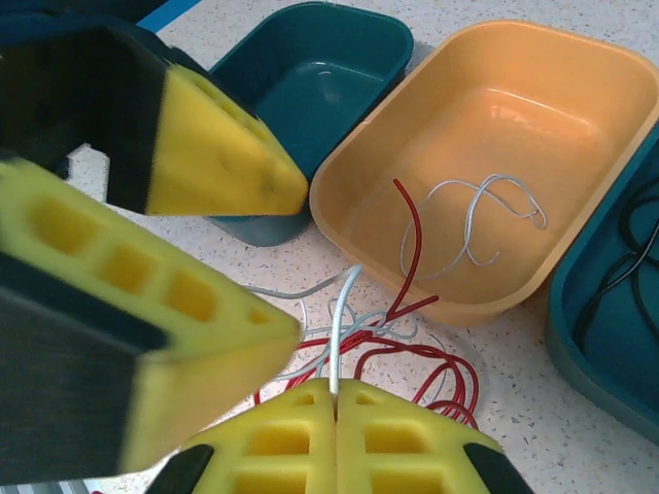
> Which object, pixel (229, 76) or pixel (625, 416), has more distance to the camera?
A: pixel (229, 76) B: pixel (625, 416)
A
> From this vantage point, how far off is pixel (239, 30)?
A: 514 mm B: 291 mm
A
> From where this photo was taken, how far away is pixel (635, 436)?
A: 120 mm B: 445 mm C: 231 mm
C
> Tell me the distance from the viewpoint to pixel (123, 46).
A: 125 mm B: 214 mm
A
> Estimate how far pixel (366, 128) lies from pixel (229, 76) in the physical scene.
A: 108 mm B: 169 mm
B
